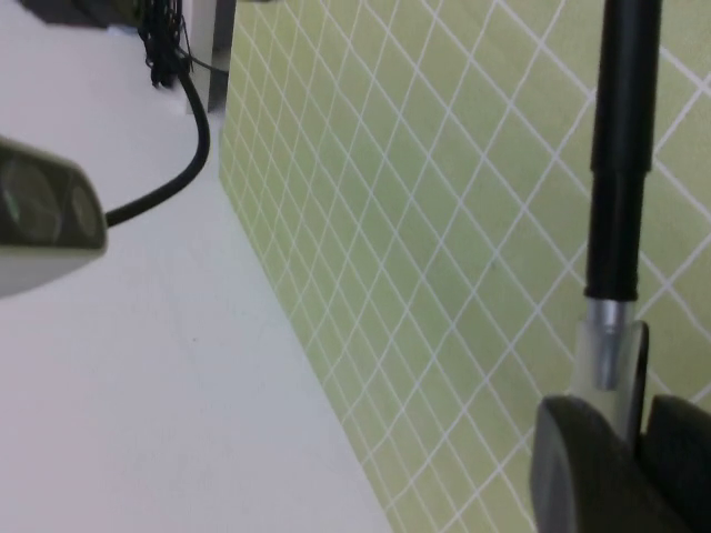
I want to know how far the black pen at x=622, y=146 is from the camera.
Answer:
The distance from the camera to the black pen at x=622, y=146 is 14.3 cm.
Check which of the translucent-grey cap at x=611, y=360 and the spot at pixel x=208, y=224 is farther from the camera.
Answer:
Measured from the camera, the farther of the translucent-grey cap at x=611, y=360 and the spot at pixel x=208, y=224 is the spot at pixel x=208, y=224.
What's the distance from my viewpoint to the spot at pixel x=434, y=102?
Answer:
Along the camera's viewing axis, the spot at pixel x=434, y=102 is 44.4 cm out.
